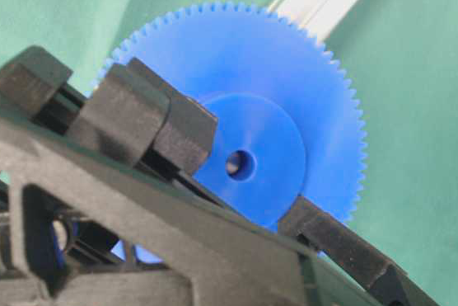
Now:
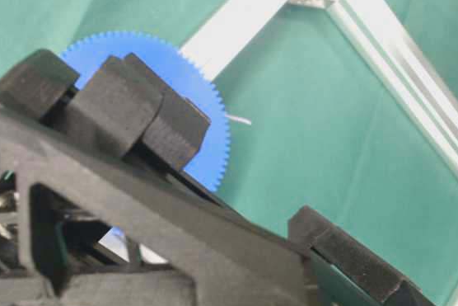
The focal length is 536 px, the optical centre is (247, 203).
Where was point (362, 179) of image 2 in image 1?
[448, 128]
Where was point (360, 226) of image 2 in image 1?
[446, 191]
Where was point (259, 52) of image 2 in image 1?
out of view
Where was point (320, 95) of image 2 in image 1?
[392, 11]
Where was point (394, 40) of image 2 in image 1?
out of view
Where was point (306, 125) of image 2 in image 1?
[374, 58]
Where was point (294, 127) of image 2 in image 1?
[357, 61]
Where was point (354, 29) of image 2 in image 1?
out of view
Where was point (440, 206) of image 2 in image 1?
out of view
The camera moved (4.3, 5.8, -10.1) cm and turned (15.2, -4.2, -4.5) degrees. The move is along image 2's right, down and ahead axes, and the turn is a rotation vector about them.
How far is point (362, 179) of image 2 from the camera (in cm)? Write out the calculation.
Same point in image 1: (448, 128)
Lens distortion: small
Corrected for the turn = (448, 128) rotated by (-15.2, 4.2, 4.5) degrees = (495, 289)
Parallax in x = 495 - 362 = 133 px
Pixels from centre = 495 - 247 = 248 px
Depth = (focal length * move right - pixels from centre * move ahead) / parallax = (536 * 4.3 - 248 * (-10.1)) / 133 = (2304.8 - (-2504.8)) / 133 = 4809.6 / 133 = 36.2 cm
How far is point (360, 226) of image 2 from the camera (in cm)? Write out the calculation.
Same point in image 1: (446, 191)
Lens distortion: small
Corrected for the turn = (446, 191) rotated by (-15.2, 4.2, 4.5) degrees = (495, 356)
Parallax in x = 495 - 360 = 135 px
Pixels from centre = 495 - 247 = 248 px
Depth = (focal length * move right - pixels from centre * move ahead) / parallax = (536 * 4.3 - 248 * (-10.1)) / 135 = (2304.8 - (-2504.8)) / 135 = 4809.6 / 135 = 35.6 cm
